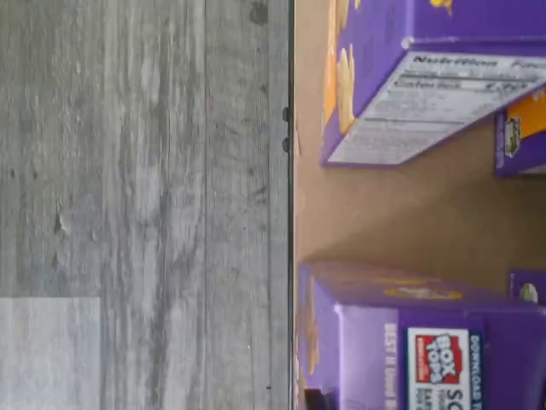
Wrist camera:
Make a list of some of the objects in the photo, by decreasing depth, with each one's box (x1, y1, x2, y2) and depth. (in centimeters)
purple cardboard box: [508, 269, 546, 306], 28.9 cm
purple cardboard box: [495, 89, 546, 177], 28.0 cm
purple cardboard box: [322, 0, 546, 166], 13.8 cm

